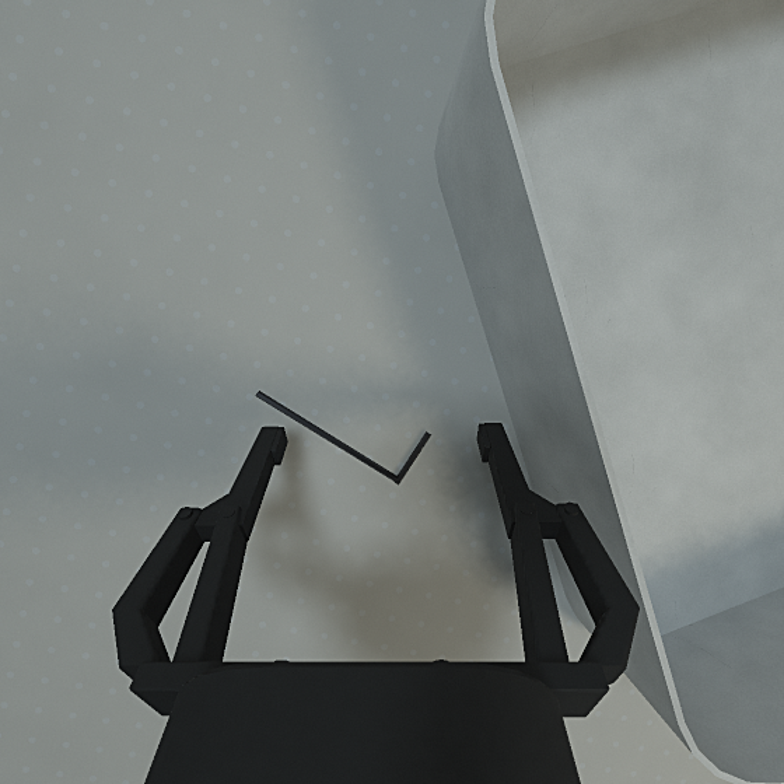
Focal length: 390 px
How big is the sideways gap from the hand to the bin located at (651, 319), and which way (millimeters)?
138 mm right, roughly.
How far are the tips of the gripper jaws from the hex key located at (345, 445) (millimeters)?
approx 27 mm
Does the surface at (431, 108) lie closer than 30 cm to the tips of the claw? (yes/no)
Yes
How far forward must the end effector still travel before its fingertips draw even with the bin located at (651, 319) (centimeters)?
5.5 cm along the approach axis.
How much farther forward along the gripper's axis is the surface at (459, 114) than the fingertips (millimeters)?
It's 49 mm.
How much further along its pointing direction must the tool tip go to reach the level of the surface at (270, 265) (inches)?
Something like 2.2 in.
